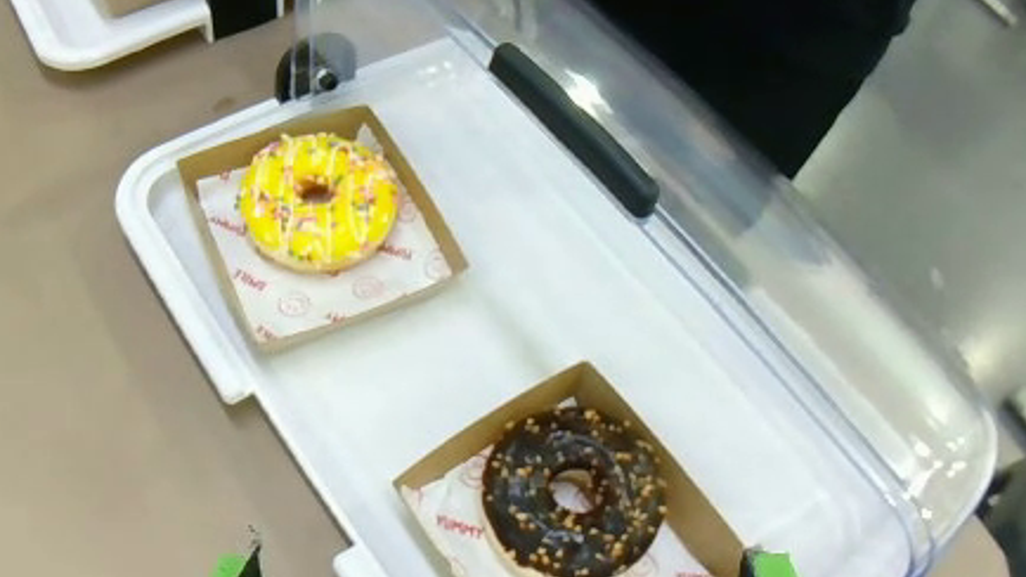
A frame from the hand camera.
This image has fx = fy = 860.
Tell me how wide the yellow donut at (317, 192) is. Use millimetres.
It's about 94 millimetres across.
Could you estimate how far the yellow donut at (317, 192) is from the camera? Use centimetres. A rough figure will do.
Its depth is about 50 centimetres.
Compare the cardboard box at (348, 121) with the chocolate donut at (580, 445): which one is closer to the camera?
The chocolate donut, I think.
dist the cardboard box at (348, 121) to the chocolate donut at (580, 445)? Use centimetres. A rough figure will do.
My estimate is 26 centimetres.
